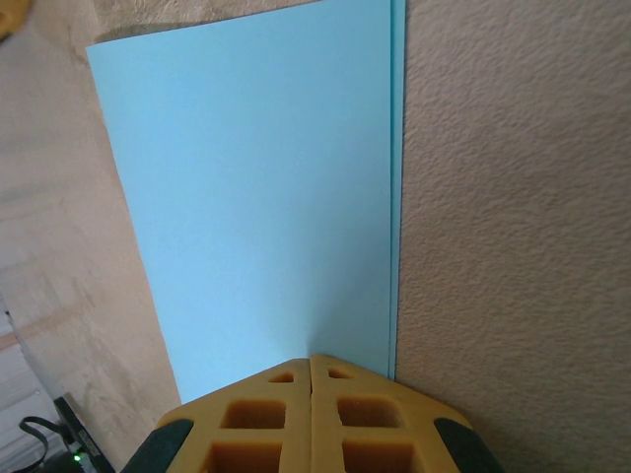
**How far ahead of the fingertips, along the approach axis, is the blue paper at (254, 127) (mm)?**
9 millimetres or so.

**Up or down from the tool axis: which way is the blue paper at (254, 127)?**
For pointing at the blue paper at (254, 127), the required vertical shift in the tool frame is up.

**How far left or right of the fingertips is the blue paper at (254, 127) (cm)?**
1.2 centimetres left to line up with the blue paper at (254, 127).

